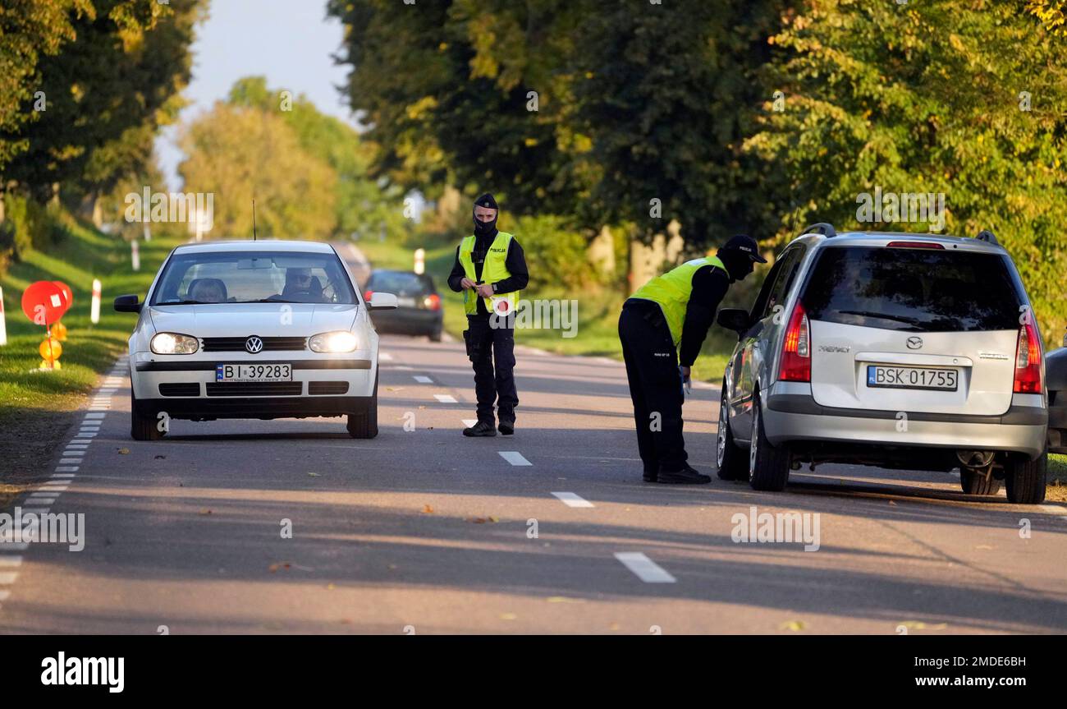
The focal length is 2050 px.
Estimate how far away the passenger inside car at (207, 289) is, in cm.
1730.5
